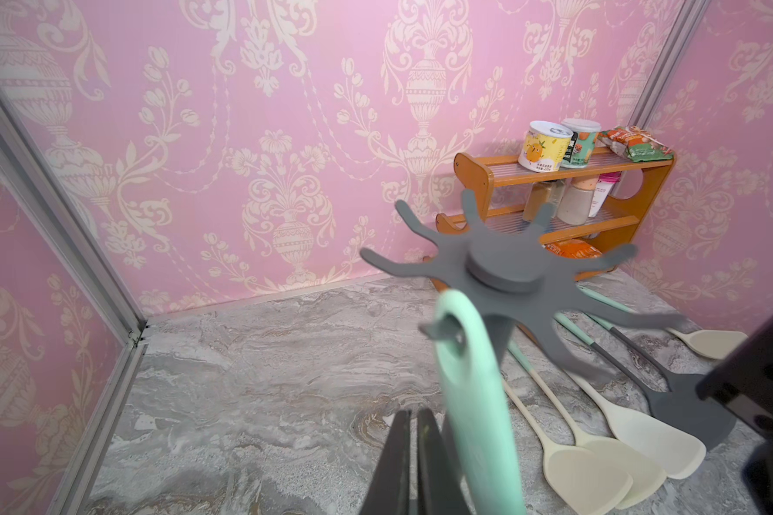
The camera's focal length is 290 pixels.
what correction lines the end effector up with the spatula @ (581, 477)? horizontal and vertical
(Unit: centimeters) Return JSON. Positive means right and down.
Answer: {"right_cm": 22.0, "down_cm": 32.9}
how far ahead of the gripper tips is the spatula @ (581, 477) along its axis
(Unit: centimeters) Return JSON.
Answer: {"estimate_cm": 15.8}
